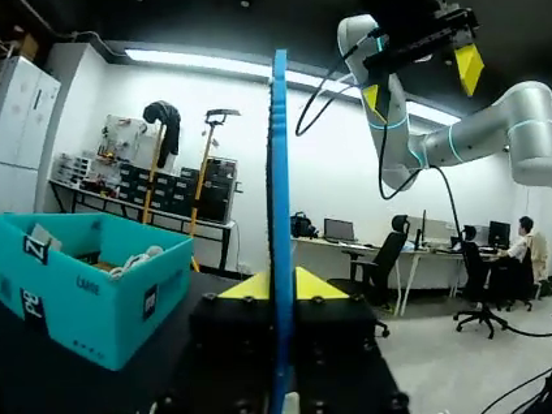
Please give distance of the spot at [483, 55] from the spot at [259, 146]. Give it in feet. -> Measured point to point, the spot at [483, 55] and the spot at [259, 146] are 10.8 feet apart.
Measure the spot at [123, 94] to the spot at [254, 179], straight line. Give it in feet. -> Straight-line distance, the spot at [123, 94] to the spot at [254, 179]: 7.1 feet.
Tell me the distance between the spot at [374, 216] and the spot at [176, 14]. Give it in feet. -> A straight line from the spot at [374, 216] to the spot at [176, 14] would be 12.0 feet long.
